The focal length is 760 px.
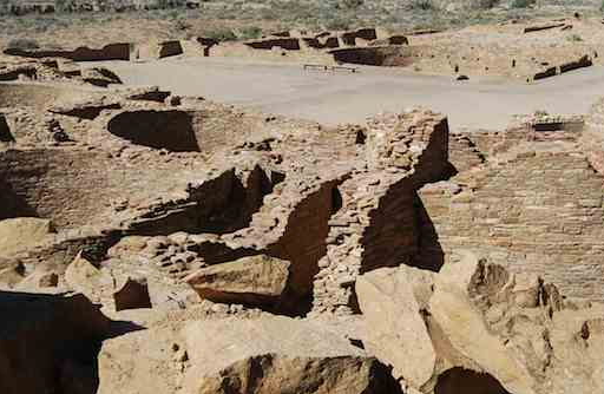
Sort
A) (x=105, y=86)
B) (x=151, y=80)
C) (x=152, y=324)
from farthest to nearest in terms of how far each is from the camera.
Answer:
(x=151, y=80) → (x=105, y=86) → (x=152, y=324)

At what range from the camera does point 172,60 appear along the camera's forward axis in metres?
33.6

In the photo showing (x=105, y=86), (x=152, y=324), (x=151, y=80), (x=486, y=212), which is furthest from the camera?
(x=151, y=80)

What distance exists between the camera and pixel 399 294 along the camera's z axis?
5.87 m

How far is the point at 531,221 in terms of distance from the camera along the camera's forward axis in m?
8.48

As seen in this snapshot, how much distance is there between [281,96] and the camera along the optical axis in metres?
25.3

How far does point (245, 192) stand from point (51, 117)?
18.7 feet

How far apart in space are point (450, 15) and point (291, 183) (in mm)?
48168

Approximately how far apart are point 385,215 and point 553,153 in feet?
6.55

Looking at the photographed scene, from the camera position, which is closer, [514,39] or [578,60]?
[578,60]

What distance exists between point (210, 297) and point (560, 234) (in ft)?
14.3

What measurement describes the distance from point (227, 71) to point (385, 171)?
904 inches

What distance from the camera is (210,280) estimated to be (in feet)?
20.3

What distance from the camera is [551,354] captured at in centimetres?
551

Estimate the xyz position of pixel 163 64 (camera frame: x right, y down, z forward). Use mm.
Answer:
(-5873, -5670, 32609)

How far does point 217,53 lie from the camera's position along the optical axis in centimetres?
3372

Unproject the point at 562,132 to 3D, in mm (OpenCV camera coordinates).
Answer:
(4305, -1058, 12174)

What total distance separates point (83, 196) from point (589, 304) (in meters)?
7.39

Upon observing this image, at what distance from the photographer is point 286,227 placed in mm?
8068

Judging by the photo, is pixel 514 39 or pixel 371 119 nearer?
pixel 371 119

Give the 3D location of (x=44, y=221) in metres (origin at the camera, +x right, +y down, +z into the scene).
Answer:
(-3.08, 0.28, 9.46)

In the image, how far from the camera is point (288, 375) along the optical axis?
443cm

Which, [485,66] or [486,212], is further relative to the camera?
[485,66]
